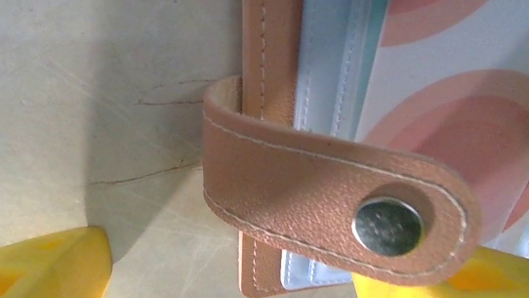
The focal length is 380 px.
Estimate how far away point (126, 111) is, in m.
0.078
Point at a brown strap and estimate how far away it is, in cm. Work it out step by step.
Location: (289, 186)
Endpoints: (204, 140), (471, 253)
Apparent span = sqrt((471 - 204)^2 + (253 - 140)^2) = 290 px
Physical span: about 3.9 cm
Distance = focal length * physical span / apparent span = 380 * 3.9 / 290 = 5.1 cm
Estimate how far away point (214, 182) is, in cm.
6.2
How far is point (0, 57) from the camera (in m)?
0.070
